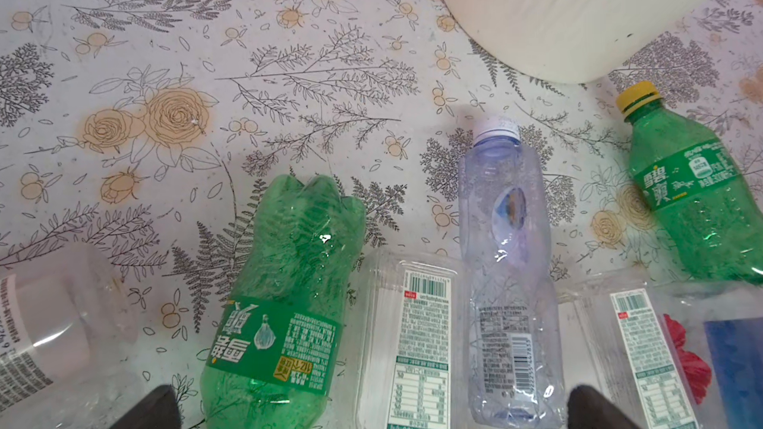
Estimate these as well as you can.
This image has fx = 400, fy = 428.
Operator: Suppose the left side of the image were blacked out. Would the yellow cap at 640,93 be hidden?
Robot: no
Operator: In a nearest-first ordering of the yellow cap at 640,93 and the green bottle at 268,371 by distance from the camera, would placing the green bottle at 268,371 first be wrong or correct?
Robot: correct
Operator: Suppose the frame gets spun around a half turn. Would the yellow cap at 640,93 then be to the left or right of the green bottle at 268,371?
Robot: left
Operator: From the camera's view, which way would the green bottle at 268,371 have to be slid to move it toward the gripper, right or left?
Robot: right
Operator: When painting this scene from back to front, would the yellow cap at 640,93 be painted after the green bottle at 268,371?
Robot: no
